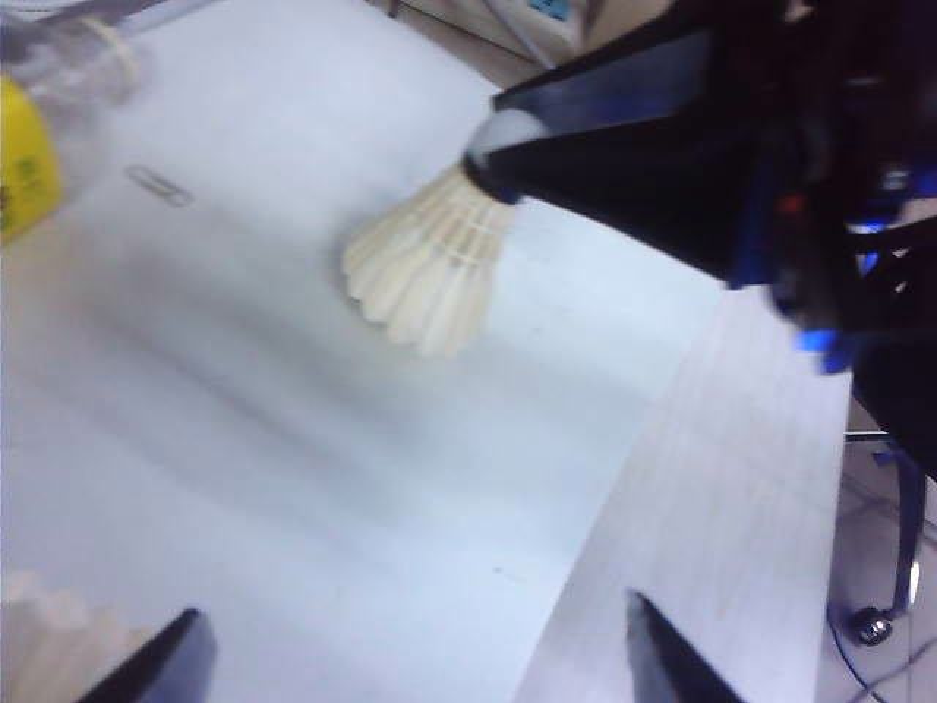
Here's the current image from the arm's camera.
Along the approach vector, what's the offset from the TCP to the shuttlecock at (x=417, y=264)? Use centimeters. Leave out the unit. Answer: 17.2
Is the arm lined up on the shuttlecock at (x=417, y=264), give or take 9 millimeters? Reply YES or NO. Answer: NO
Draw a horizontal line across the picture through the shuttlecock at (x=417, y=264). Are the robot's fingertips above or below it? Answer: below
